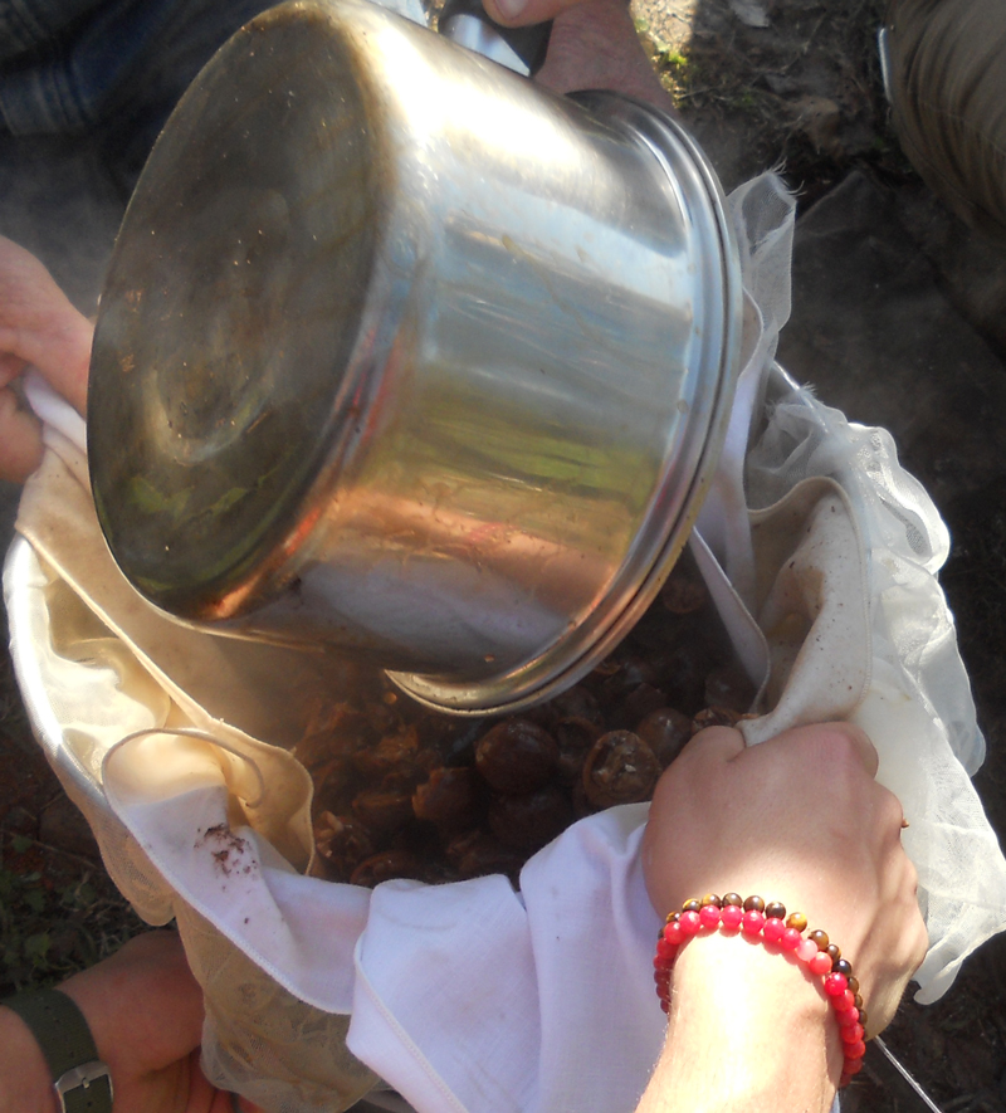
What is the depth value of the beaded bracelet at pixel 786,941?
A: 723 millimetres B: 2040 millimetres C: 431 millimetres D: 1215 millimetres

C

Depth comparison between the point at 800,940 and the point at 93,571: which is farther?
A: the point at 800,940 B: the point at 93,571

B

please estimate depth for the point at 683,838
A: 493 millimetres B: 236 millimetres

A

